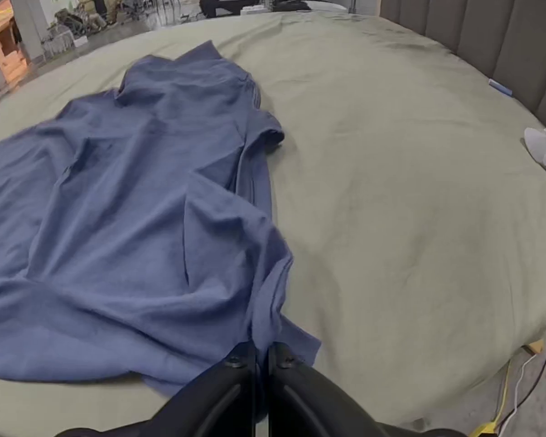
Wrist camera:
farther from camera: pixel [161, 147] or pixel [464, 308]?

Pixel [161, 147] lies farther out.

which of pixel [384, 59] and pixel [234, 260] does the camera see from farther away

Pixel [384, 59] is more distant.

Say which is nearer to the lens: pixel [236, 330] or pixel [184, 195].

Pretty sure it's pixel [236, 330].

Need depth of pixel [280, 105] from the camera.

Depth: 0.289 m.

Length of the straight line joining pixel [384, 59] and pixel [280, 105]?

It's about 0.308 m.

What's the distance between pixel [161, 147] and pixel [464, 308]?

Approximately 0.286 m.

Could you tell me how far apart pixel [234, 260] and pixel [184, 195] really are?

Somewhere around 0.069 m.

